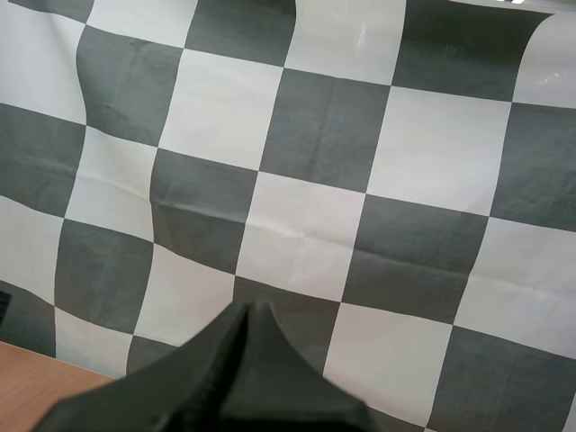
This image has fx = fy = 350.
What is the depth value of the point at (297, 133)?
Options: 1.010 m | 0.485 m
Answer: 0.485 m
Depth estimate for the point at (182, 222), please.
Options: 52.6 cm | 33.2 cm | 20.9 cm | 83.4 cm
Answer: 52.6 cm
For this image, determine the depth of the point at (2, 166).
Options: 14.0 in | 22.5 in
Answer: 22.5 in
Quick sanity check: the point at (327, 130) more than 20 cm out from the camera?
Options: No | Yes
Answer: Yes
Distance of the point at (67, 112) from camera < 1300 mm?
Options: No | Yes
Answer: Yes
